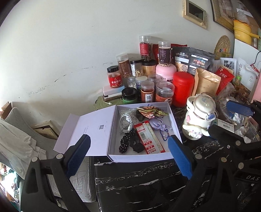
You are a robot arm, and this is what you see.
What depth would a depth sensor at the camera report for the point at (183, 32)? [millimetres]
It's roughly 441 mm from the lens.
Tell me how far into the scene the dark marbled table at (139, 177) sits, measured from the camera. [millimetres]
The camera is 255 mm from the dark marbled table at (139, 177).
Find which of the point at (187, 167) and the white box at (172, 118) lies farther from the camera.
The white box at (172, 118) is more distant.
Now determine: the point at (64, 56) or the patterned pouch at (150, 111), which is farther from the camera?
The point at (64, 56) is further away.
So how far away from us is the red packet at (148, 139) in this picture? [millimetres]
The camera is 337 mm from the red packet at (148, 139).
